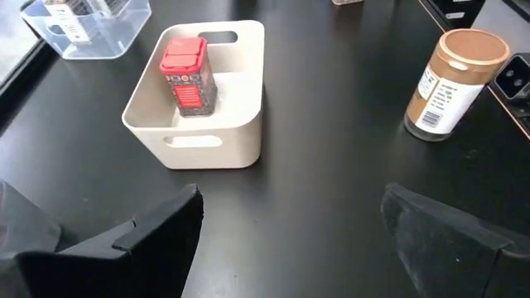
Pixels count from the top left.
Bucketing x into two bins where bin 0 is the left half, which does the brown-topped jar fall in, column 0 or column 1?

Column 1

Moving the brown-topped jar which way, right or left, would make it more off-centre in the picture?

Right

